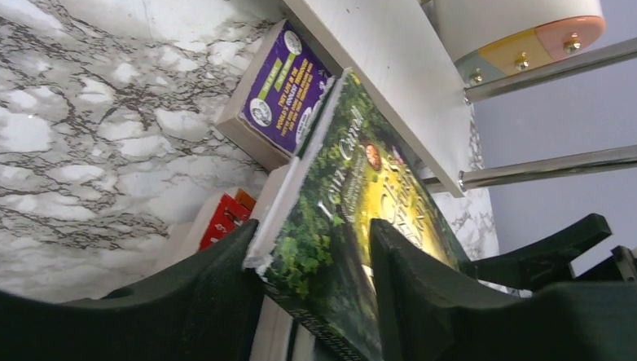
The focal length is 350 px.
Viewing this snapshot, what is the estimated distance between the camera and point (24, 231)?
0.607 feet

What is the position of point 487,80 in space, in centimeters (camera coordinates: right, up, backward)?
(32.5, 19.3, -66.4)

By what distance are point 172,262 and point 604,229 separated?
0.323m

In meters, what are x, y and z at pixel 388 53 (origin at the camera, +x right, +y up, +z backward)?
(0.075, 0.136, -0.376)

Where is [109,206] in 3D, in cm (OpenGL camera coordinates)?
(-12.6, -1.6, -21.6)

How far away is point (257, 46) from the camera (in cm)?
32.6

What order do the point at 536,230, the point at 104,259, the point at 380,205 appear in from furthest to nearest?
the point at 536,230
the point at 104,259
the point at 380,205

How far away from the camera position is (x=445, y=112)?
48.0 cm

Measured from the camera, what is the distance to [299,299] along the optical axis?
116mm

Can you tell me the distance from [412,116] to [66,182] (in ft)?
1.072

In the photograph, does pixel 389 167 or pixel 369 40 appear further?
pixel 369 40

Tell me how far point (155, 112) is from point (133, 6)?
0.074m

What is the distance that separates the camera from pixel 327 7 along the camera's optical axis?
304 millimetres

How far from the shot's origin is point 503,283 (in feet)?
1.044

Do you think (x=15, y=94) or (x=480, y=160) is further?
(x=480, y=160)

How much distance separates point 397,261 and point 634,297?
0.207 feet

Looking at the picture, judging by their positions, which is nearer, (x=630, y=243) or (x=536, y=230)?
(x=630, y=243)

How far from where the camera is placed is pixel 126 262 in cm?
21.8

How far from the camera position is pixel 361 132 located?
19.4cm

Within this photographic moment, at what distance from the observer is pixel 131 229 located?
22.3 cm

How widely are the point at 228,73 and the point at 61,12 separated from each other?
114 millimetres

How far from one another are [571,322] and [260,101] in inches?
10.63

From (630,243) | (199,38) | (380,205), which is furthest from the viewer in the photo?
(630,243)
